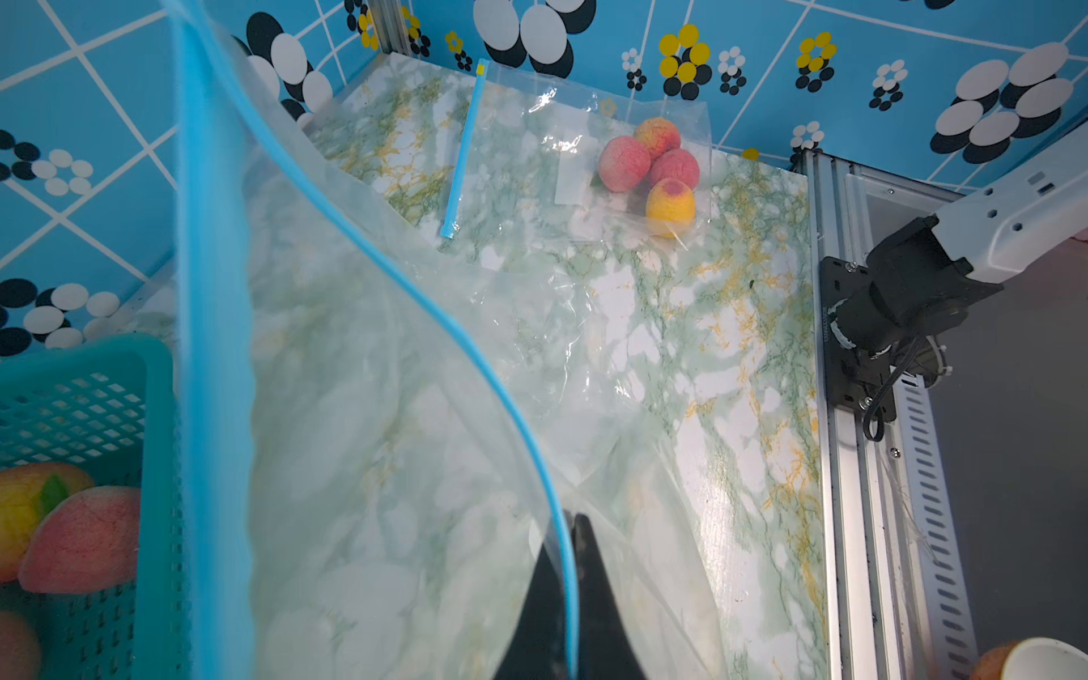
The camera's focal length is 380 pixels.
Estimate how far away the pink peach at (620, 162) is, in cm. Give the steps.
Real span ≈ 6.2 cm
Opposite edges: (604, 149), (641, 179)
Span in the image = √((641 - 604)² + (179 - 149)²) = 48 px
Depth = focal length · real span / span in the image = 380 · 6.2 / 48 = 49.1 cm
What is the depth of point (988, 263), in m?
0.290
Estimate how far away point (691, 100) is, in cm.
61.9
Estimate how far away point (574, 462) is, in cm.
36.2
